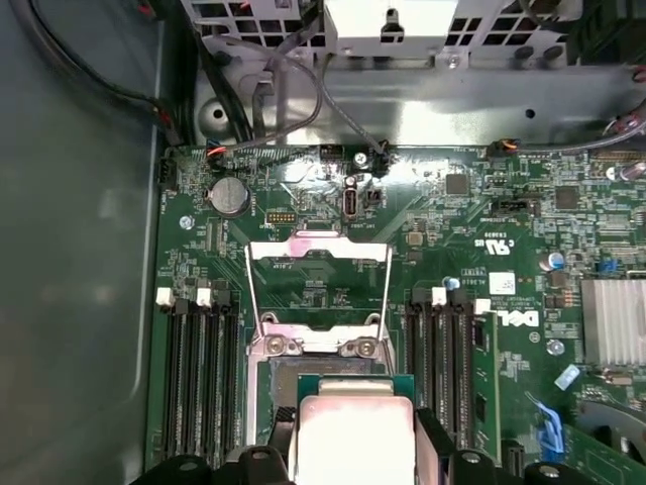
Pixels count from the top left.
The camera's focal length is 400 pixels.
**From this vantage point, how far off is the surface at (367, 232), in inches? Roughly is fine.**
roughly 8 inches

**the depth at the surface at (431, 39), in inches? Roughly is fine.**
roughly 6 inches

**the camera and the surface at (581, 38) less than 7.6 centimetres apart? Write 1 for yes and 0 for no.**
0

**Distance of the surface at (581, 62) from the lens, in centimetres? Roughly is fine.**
roughly 17 centimetres

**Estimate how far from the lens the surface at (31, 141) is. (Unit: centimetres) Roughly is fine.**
roughly 13 centimetres

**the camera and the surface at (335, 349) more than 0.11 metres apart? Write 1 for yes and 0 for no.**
1

